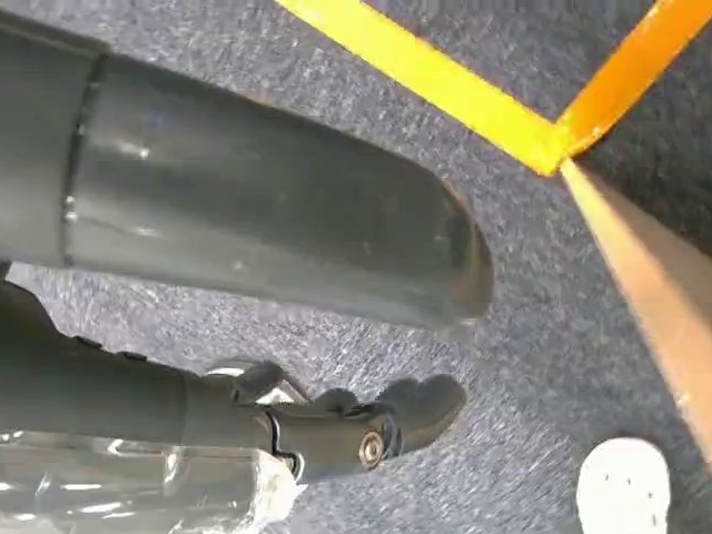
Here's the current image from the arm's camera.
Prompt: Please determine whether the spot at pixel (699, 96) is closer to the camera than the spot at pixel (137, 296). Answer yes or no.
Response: yes

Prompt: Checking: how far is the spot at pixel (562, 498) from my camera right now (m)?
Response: 0.848 metres

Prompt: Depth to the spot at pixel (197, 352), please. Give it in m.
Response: 1.004 metres

